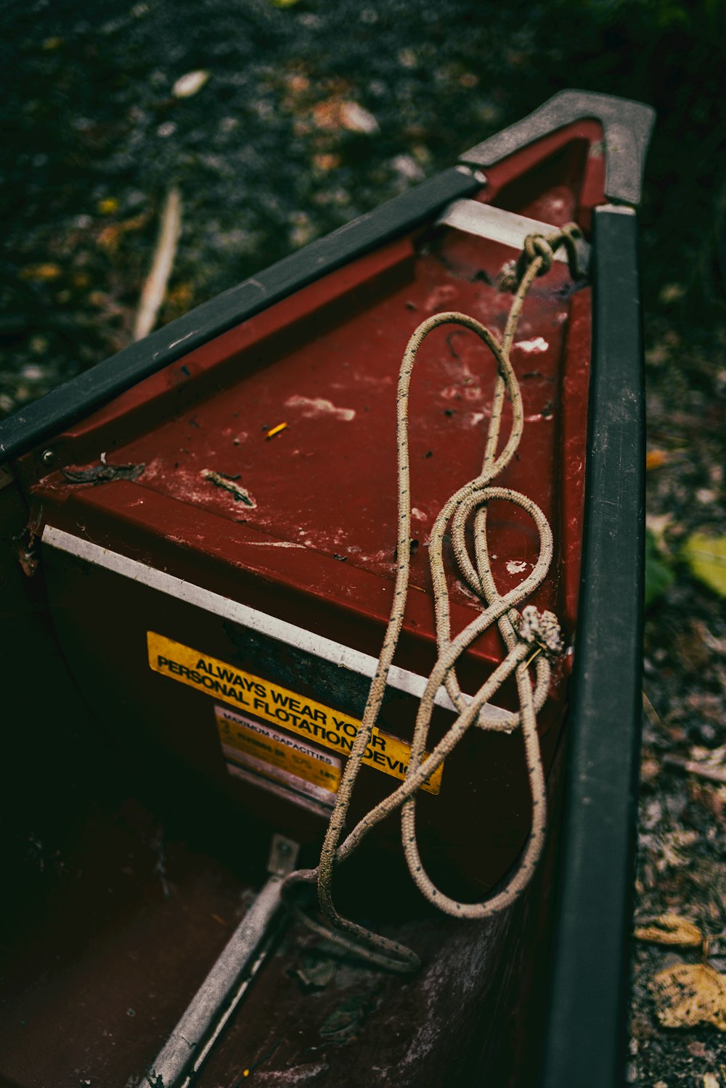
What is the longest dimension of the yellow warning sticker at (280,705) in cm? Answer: Roughly 18.2 centimetres at its longest.
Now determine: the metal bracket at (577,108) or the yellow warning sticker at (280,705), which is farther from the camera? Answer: The metal bracket, it's more distant.
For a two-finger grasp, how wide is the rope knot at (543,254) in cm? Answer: Approximately 4.2 centimetres.
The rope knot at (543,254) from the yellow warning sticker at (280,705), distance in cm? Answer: My estimate is 33.7 centimetres.
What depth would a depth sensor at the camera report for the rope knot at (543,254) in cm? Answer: Estimated at 65.6 centimetres.
